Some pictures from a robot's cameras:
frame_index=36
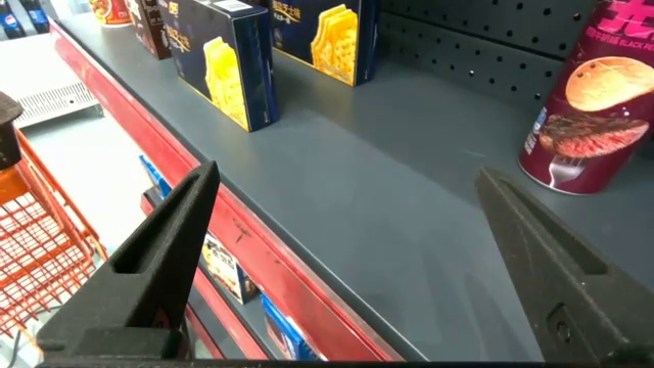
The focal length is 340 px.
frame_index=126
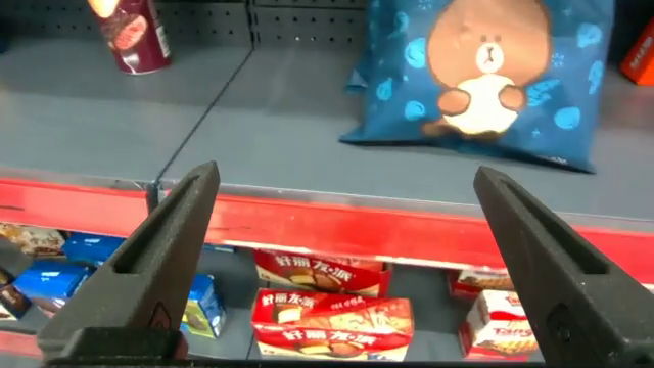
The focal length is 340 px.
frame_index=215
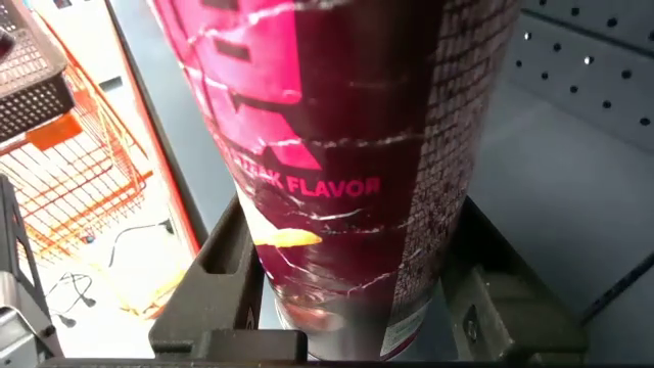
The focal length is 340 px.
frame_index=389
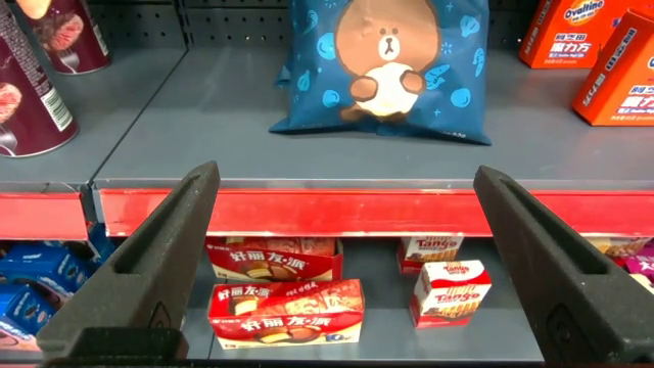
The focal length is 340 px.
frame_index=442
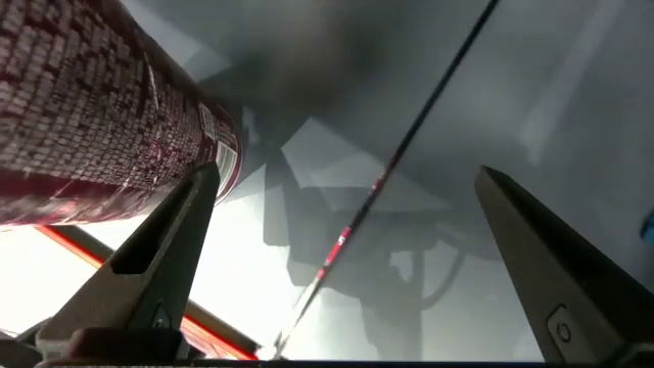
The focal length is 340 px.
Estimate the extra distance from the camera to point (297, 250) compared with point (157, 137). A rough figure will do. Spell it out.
nine centimetres
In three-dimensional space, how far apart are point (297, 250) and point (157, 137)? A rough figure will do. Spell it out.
eleven centimetres
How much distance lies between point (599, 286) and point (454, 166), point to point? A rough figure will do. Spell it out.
fourteen centimetres
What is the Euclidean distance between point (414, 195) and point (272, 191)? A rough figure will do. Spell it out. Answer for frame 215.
three centimetres
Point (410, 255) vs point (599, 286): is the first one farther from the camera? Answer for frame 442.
yes
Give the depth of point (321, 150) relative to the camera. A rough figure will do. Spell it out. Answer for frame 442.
twenty centimetres
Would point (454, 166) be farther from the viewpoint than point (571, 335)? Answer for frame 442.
yes
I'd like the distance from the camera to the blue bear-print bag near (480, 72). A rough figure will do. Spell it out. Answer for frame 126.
twenty-four centimetres
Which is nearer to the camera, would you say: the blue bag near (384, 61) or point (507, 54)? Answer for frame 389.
the blue bag near (384, 61)
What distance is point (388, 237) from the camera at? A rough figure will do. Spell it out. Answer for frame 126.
twenty-five centimetres
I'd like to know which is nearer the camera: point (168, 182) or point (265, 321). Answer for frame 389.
point (168, 182)
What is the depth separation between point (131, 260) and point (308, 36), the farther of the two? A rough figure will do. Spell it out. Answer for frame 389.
twenty centimetres
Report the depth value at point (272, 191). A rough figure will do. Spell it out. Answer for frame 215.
six centimetres
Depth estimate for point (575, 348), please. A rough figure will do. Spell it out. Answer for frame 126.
seven centimetres
